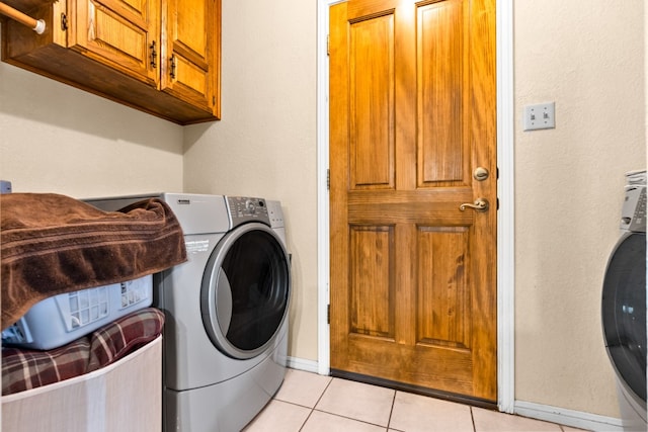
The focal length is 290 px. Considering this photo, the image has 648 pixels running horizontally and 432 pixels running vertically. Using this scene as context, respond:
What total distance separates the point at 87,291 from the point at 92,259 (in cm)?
8

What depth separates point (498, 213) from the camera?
127 centimetres

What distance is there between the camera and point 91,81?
1391 mm

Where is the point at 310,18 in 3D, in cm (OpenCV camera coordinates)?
(-7, -108, 159)

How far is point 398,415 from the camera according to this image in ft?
4.03

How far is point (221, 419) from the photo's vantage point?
1.01 m

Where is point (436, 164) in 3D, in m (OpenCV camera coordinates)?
(0.53, -0.24, 1.37)

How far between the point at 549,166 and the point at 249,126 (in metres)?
1.52

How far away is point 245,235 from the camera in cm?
116

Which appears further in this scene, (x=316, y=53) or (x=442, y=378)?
(x=316, y=53)

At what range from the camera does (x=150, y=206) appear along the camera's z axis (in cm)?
87

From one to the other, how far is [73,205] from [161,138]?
1251mm

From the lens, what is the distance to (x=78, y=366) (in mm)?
624

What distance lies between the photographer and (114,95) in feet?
5.09

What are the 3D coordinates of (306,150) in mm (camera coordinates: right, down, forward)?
(-98, -364, 1608)

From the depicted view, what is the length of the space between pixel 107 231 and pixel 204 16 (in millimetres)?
1559

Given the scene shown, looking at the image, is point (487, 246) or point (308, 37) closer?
point (487, 246)

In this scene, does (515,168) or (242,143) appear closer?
(515,168)

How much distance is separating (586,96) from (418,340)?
1.24 metres

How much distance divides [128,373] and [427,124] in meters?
1.43

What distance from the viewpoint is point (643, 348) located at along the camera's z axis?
0.80 m
